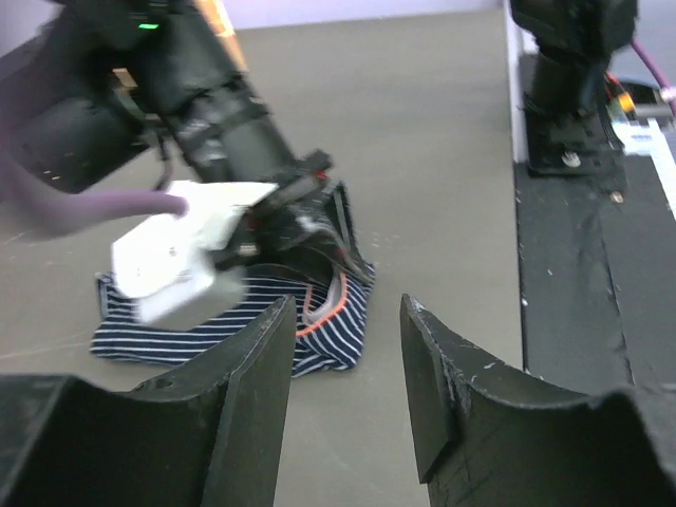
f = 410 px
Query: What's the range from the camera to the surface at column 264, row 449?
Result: 4.0 inches
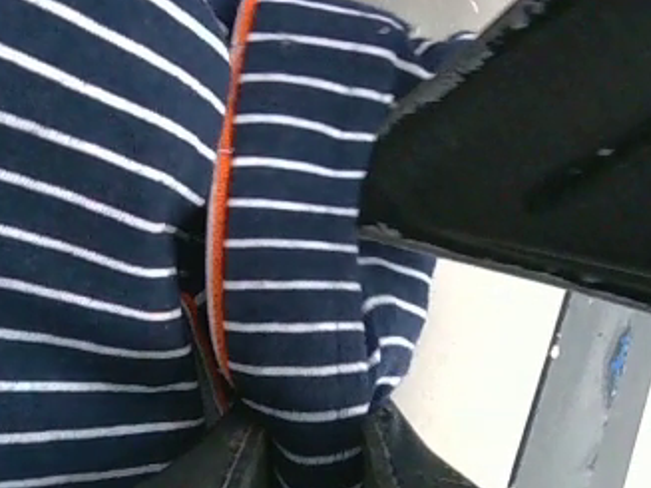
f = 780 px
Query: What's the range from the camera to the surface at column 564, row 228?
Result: 4.4 inches
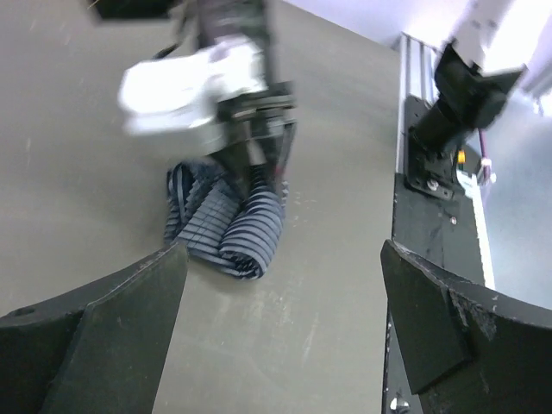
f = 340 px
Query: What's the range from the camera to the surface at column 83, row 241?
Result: 10.9 inches
